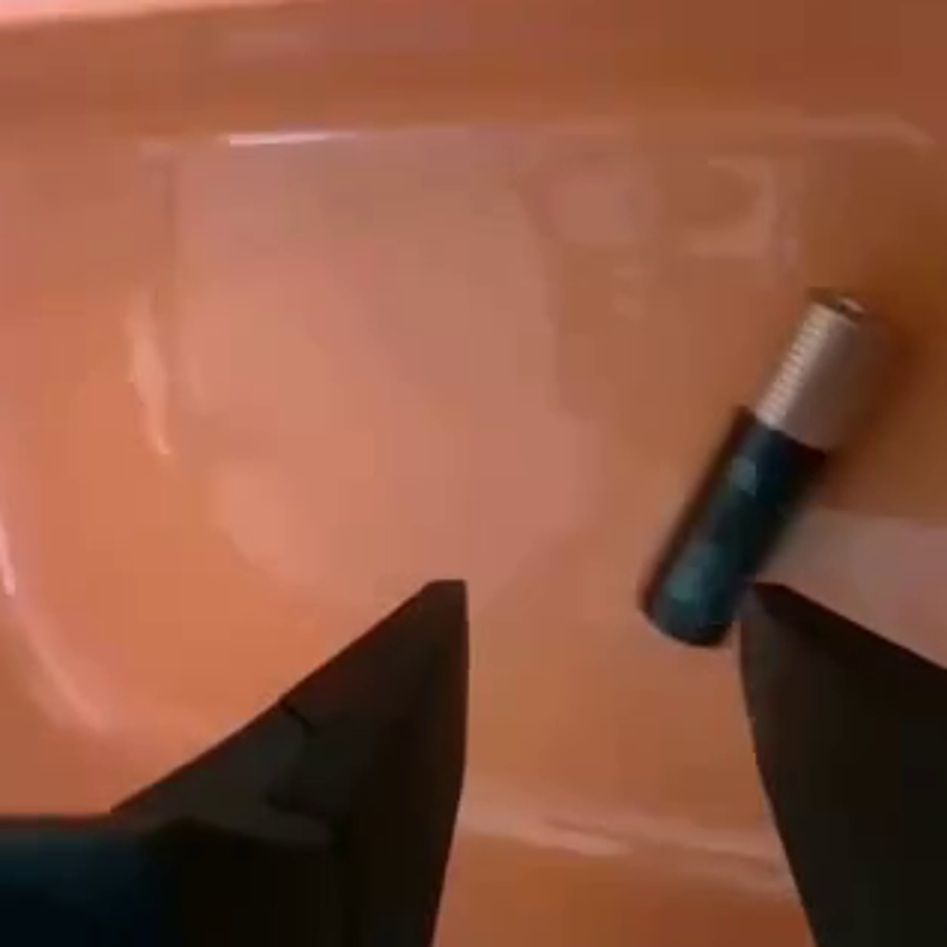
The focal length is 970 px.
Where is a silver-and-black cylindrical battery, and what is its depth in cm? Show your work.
Position in the image: (793, 428)
Endpoints: (664, 628), (867, 311)
Size in pixels = sqrt((867 - 664)**2 + (628 - 311)**2) = 376 px
Actual size ~ 5.0 cm
Depth = focal length * actual size / size in pixels = 970 * 5.0 / 376 = 12.9 cm
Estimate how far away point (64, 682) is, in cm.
19.7
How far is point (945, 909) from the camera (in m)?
0.07
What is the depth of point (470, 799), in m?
0.17
